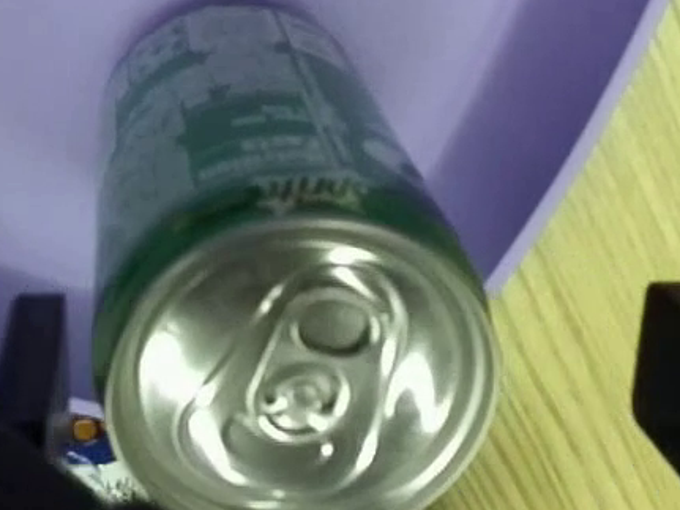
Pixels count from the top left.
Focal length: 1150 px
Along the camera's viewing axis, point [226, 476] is 16.2 centimetres out.
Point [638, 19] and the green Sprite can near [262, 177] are 10.1 centimetres apart.
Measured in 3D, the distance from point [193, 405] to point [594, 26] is 12.3 centimetres.
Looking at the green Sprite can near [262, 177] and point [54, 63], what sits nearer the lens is the green Sprite can near [262, 177].
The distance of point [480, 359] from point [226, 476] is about 3.8 centimetres.
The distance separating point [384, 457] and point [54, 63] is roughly 12.3 centimetres.
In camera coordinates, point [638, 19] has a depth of 22.8 centimetres.
